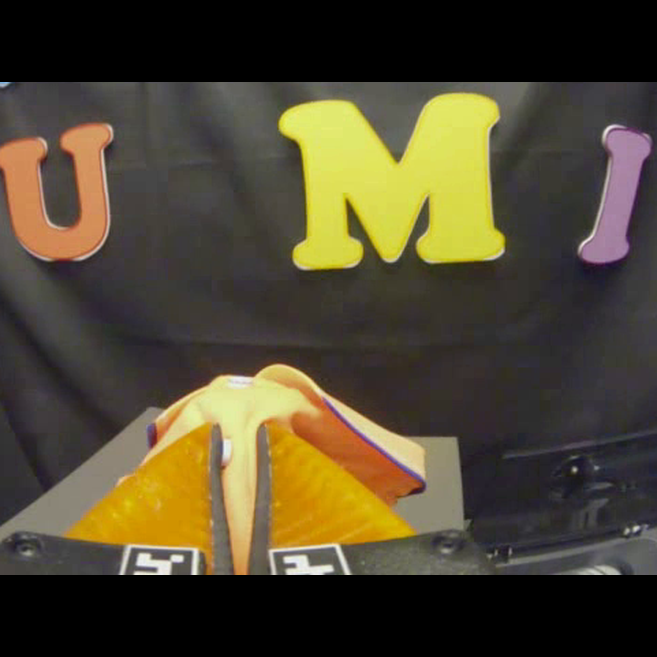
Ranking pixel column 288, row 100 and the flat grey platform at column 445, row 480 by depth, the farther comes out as pixel column 288, row 100.
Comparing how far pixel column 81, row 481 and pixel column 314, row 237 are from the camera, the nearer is pixel column 81, row 481.
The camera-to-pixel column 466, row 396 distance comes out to 87.8 centimetres.
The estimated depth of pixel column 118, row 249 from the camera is 77.1 centimetres.
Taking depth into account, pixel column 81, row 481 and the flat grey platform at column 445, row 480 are 36.1 centimetres apart.
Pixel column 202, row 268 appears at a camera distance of 77.5 centimetres.
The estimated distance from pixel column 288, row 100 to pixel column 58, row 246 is 57.7 centimetres.
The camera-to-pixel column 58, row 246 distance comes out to 77.1 centimetres.
